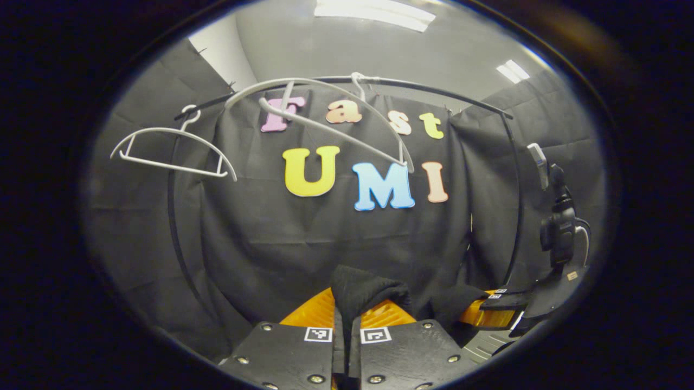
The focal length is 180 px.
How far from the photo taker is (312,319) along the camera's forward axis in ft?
0.242

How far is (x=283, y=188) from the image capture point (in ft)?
3.056

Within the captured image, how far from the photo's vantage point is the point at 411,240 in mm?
988

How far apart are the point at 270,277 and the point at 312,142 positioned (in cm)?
93.8

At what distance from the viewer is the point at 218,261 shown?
744 mm

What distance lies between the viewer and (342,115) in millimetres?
1080

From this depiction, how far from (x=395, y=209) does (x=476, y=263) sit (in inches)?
30.93

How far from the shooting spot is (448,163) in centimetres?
108.9

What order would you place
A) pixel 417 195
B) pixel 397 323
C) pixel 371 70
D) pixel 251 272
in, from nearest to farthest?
1. pixel 397 323
2. pixel 251 272
3. pixel 417 195
4. pixel 371 70

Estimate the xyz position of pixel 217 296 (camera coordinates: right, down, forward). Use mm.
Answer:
(-778, 687, 663)

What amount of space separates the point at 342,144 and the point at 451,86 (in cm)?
236.2

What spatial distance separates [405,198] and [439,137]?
0.628 metres

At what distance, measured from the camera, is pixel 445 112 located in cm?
114.5

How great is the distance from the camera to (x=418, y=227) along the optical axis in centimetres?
100.4

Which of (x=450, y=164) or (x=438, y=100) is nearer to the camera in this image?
(x=450, y=164)

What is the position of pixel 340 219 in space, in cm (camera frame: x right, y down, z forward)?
(-3.0, 14.1, 94.9)

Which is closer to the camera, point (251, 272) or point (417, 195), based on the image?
point (251, 272)

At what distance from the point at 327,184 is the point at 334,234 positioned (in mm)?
320

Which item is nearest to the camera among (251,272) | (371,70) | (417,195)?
(251,272)

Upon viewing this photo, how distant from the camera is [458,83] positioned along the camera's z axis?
163.8 cm

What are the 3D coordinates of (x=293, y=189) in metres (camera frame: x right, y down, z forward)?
(-0.295, -0.043, 0.949)

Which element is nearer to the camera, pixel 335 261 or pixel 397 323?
pixel 397 323

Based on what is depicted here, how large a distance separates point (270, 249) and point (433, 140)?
52.24 inches
